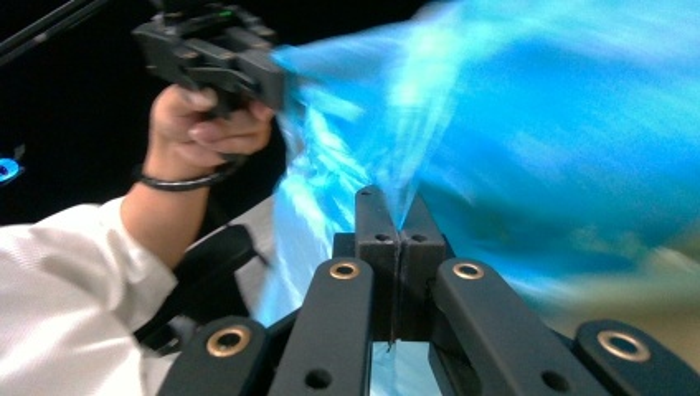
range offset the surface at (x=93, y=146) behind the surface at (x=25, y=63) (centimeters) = 17
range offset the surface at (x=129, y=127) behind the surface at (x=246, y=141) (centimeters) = 84
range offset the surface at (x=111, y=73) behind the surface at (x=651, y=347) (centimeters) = 97
